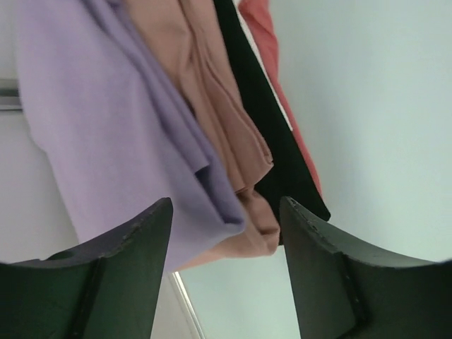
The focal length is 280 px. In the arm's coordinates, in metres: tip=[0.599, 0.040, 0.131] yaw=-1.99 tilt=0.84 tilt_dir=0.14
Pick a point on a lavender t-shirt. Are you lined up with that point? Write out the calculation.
Lavender t-shirt: pixel (106, 127)
Going straight down, the gripper lands at: (262, 184)
Gap right in the picture ~ -0.099 m
Gap up in the picture ~ 0.040 m
Picture right, in the arm's axes = (cos(yaw), sin(yaw)) = (cos(-1.99), sin(-1.99)) = (-0.407, -0.913)
Picture up, in the arm's axes = (-sin(yaw), cos(yaw)) = (0.913, -0.407)
Move = gap right * picture right + gap up * picture up = -0.099 * (-0.407, -0.913) + 0.040 * (0.913, -0.407) = (0.077, 0.074) m
New position = tip + move = (0.599, 0.040) + (0.077, 0.074) = (0.676, 0.114) m
Distance to move = sqrt(0.077**2 + 0.074**2) = 0.107 m
Lined up (within 0.02 m)? 0.107 >= 0.02, so no
